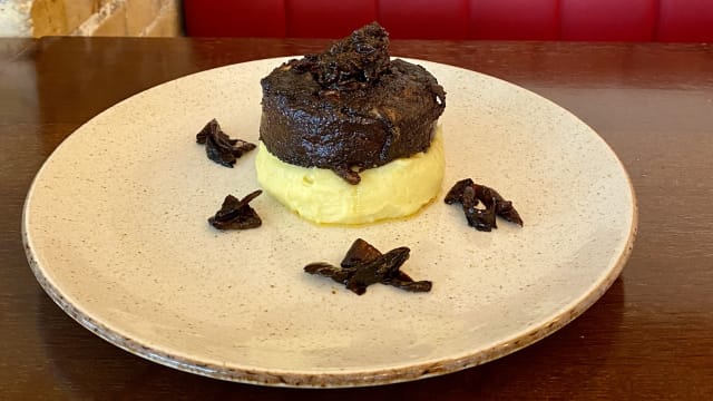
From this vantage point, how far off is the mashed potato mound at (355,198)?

about 0.590 metres

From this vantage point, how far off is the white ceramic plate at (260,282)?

about 0.546 metres

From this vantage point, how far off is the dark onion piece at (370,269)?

about 0.542 metres

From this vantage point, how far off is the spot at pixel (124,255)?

about 0.557 metres

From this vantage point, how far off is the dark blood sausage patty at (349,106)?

about 0.577 metres

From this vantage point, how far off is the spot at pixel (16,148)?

about 0.654 metres

